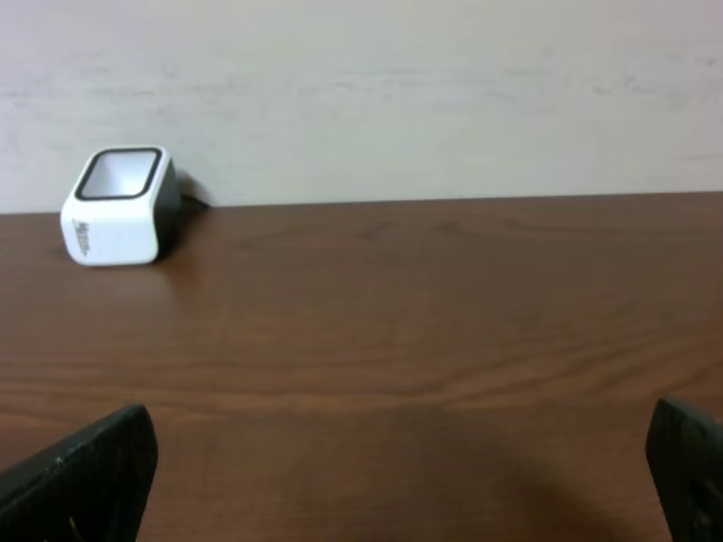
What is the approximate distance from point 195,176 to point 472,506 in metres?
0.497

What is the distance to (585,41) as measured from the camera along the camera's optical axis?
526 mm

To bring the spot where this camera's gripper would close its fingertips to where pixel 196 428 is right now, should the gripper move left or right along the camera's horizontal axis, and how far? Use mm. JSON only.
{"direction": "left", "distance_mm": 110}

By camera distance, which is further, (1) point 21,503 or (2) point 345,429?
(2) point 345,429

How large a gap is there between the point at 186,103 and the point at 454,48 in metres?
0.306

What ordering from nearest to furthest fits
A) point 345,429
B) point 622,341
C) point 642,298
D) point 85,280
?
point 345,429
point 622,341
point 642,298
point 85,280

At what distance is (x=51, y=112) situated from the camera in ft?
1.863

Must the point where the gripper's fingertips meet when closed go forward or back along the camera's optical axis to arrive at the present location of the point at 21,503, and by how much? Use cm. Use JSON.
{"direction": "back", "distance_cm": 2.8}

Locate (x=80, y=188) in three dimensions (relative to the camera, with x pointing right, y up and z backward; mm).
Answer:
(-273, 80, -493)

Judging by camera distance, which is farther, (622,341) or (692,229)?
(692,229)

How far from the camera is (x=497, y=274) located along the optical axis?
0.454 meters

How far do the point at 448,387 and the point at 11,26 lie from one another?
0.569 meters

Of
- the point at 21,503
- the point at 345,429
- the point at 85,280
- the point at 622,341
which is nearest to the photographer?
the point at 21,503

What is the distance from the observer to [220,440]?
1.004 ft

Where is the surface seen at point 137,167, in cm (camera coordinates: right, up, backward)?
(-22.9, 10.6, -51.6)

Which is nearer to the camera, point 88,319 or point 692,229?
point 88,319

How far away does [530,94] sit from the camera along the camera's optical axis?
21.82 inches

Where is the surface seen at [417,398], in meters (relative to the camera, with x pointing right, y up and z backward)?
(0.038, -0.085, -0.325)

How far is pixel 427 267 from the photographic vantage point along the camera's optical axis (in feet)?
1.542

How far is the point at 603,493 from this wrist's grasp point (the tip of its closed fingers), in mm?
223

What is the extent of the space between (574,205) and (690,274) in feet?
0.566

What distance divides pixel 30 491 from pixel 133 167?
50.5cm

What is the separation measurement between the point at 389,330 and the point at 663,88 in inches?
17.90

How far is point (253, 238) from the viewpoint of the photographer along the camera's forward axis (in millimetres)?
539

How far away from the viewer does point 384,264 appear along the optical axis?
18.86 inches

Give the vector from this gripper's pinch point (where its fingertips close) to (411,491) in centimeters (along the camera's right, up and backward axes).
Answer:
(2.2, -8.7, -17.3)

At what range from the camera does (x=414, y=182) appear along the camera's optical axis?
608mm
